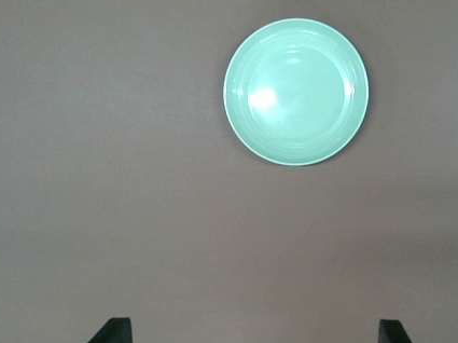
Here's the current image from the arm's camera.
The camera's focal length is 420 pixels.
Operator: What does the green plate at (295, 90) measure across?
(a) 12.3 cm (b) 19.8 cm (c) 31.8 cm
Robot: b
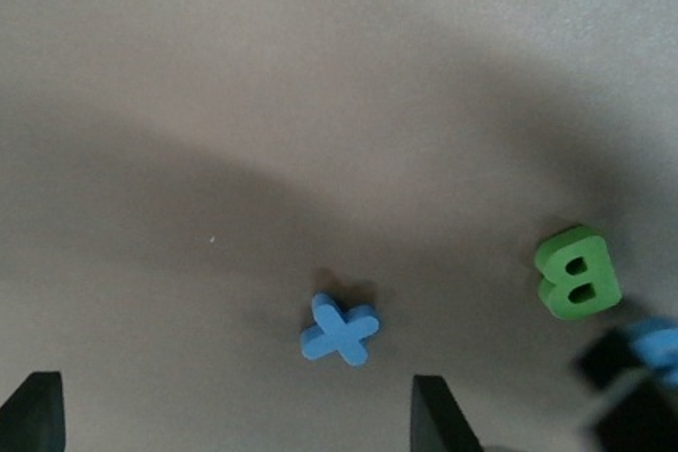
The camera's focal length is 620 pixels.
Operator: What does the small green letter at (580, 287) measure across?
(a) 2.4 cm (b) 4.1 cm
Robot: a
